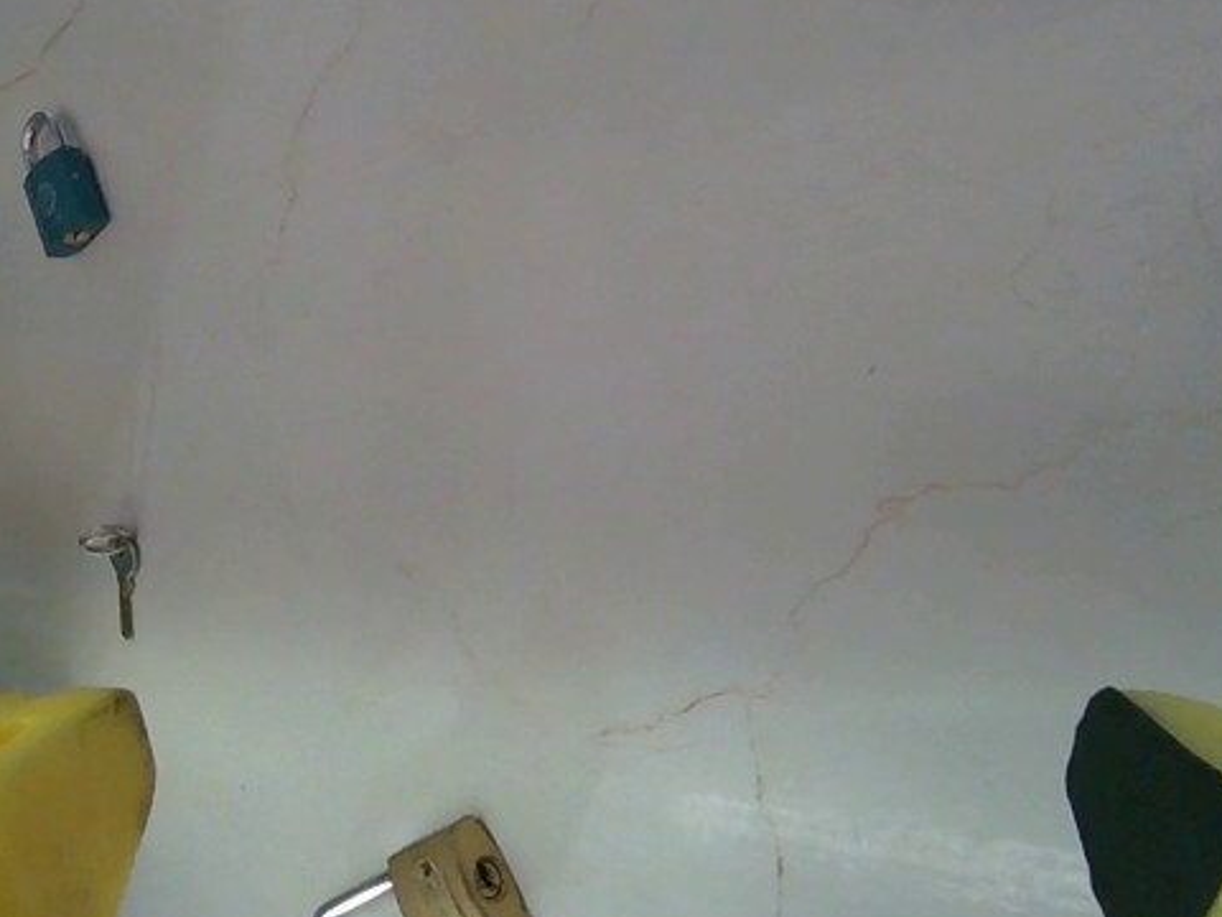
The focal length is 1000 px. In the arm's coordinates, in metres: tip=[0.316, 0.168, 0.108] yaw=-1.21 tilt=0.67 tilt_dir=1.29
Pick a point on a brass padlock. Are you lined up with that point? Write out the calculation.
Brass padlock: pixel (426, 902)
Where the gripper would land, going straight down: (906, 539)
Offset right in the image ≈ -0.104 m
Offset up in the image ≈ -0.098 m
Image right, in the arm's axes = (cos(yaw), sin(yaw)) = (cos(-1.21), sin(-1.21)) = (0.353, -0.936)
Image up, in the arm's axes = (-sin(yaw), cos(yaw)) = (0.936, 0.353)
Move = offset right × image right + offset up × image up = -0.104 × (0.353, -0.936) + (-0.098) × (0.936, 0.353) = (-0.128, 0.063) m
Target = tip + move = (0.316, 0.168) + (-0.128, 0.063) = (0.188, 0.231) m
Distance to move = √((-0.128)² + 0.063²) = 0.143 m
Lined up (within 0.02 m)? 0.143 ≥ 0.02, so no
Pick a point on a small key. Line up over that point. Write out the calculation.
Small key: pixel (126, 569)
Where the gripper would land, going straight down: (906, 539)
Offset right in the image ≈ -0.236 m
Offset up in the image ≈ -0.041 m
Image right, in the arm's axes = (cos(yaw), sin(yaw)) = (cos(-1.21), sin(-1.21)) = (0.353, -0.936)
Image up, in the arm's axes = (-sin(yaw), cos(yaw)) = (0.936, 0.353)
Move = offset right × image right + offset up × image up = -0.236 × (0.353, -0.936) + (-0.041) × (0.936, 0.353) = (-0.122, 0.206) m
Target = tip + move = (0.316, 0.168) + (-0.122, 0.206) = (0.194, 0.374) m
Distance to move = √((-0.122)² + 0.206²) = 0.239 m
Lined up before moving (within 0.02 m)? 0.239 ≥ 0.02, so no
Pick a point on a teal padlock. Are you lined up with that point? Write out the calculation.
Teal padlock: pixel (59, 199)
Where the gripper would land, going straight down: (906, 539)
Offset right in the image ≈ -0.245 m
Offset up in the image ≈ 0.070 m
Image right, in the arm's axes = (cos(yaw), sin(yaw)) = (cos(-1.21), sin(-1.21)) = (0.353, -0.936)
Image up, in the arm's axes = (-sin(yaw), cos(yaw)) = (0.936, 0.353)
Move = offset right × image right + offset up × image up = -0.245 × (0.353, -0.936) + 0.070 × (0.936, 0.353) = (-0.021, 0.254) m
Target = tip + move = (0.316, 0.168) + (-0.021, 0.254) = (0.295, 0.422) m
Distance to move = √((-0.021)² + 0.254²) = 0.255 m
Lined up (within 0.02 m)? 0.255 ≥ 0.02, so no
